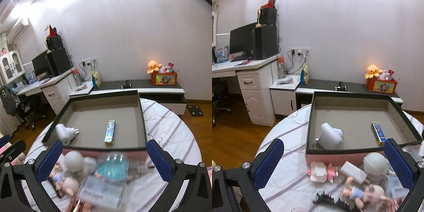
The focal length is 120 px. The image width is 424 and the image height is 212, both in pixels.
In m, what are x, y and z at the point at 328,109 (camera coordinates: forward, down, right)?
(0.405, 0.012, 0.035)

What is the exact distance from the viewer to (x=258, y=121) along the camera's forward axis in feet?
4.33

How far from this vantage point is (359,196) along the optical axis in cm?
14.9

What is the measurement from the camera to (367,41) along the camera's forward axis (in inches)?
45.19

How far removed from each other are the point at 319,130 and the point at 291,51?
1297 mm

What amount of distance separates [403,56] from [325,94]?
139.8 cm

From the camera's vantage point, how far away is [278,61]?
1302mm

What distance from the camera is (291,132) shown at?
0.32 m

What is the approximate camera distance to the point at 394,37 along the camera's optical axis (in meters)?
1.04

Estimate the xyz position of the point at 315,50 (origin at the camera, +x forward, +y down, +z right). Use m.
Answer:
(1.308, -0.652, -0.046)

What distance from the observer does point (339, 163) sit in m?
0.22

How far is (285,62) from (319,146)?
4.533 feet

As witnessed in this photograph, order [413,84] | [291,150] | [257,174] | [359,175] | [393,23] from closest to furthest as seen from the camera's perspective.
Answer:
[257,174], [359,175], [291,150], [393,23], [413,84]

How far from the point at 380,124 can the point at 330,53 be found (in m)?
1.18

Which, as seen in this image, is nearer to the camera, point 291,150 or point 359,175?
point 359,175

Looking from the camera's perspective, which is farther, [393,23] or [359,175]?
[393,23]

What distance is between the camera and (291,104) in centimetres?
129.3

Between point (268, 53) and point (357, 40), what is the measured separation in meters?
1.00

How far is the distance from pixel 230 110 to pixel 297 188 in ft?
6.00

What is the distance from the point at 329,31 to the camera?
3.821 ft

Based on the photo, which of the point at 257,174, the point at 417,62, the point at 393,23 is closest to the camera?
the point at 257,174

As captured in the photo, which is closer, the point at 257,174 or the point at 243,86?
the point at 257,174

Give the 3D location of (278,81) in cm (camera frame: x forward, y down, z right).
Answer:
(131.9, -27.7, -46.4)
